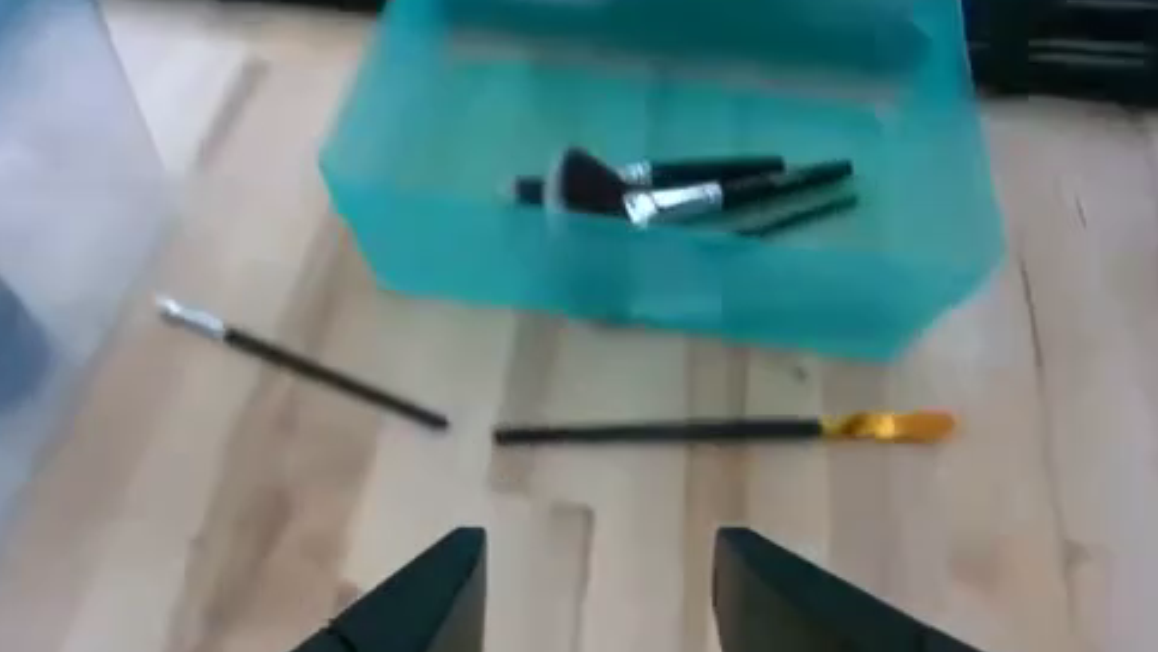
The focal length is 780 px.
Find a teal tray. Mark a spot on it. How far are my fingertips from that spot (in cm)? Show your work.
Where the fingertips would meet: pixel (608, 558), depth ≈ 11.0 cm
Teal tray: pixel (499, 80), depth ≈ 41.5 cm
Ahead = object depth − fingertip depth = 41.5 − 11.0 = 30.5 cm
Right of the fingertips ≈ -3.0 cm
Down from the fingertips ≈ -20.2 cm
Distance = √(ahead² + right² + down²) = √(30.5² + (-3.0)² + (-20.2)²) = 36.7 cm
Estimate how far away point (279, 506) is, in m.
0.29
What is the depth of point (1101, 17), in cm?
41.9
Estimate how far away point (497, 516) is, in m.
0.29
